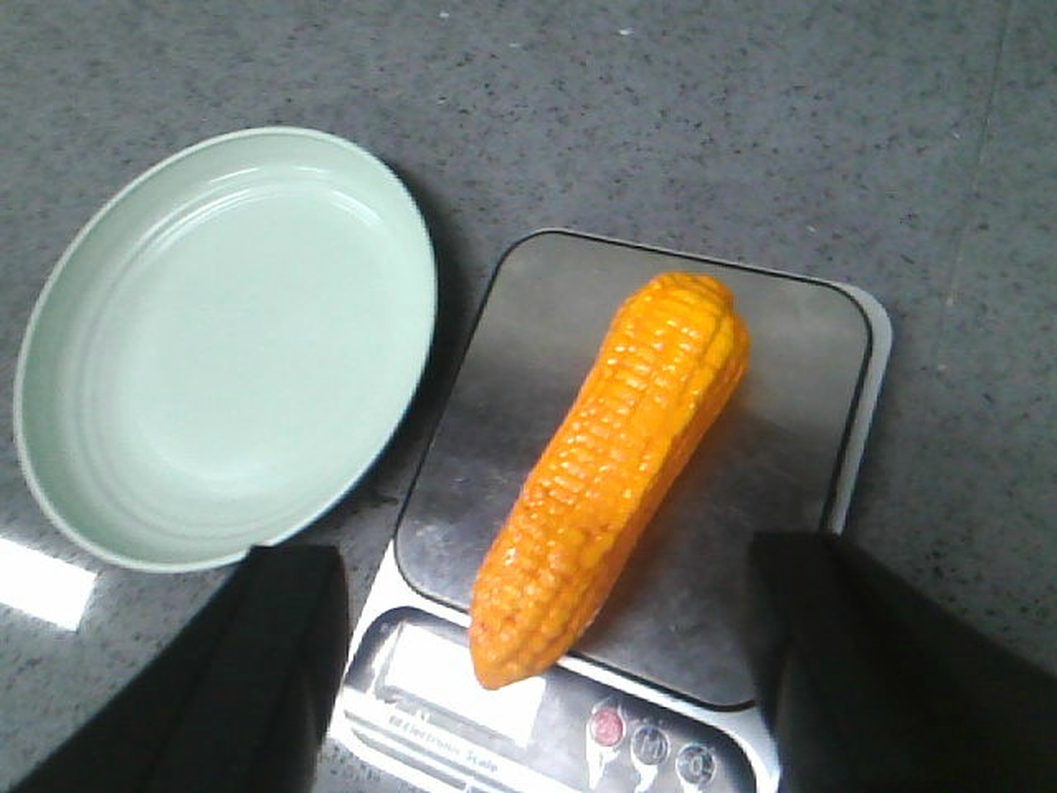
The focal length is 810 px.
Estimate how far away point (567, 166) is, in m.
0.370
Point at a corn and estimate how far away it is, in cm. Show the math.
Pixel: (666, 372)
Edge pixels: (480, 682), (716, 282)
Apparent size = √((716 - 480)² + (682 - 282)²) = 464 px
True size ≈ 14.2 cm
Depth = focal length · true size / apparent size = 810 · 14.2 / 464 = 24.8 cm
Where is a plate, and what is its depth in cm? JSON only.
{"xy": [225, 346], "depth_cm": 38.1}
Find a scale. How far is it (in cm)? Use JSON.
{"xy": [648, 709], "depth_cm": 26.4}
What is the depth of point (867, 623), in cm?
8.5
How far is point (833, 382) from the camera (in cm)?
27.1
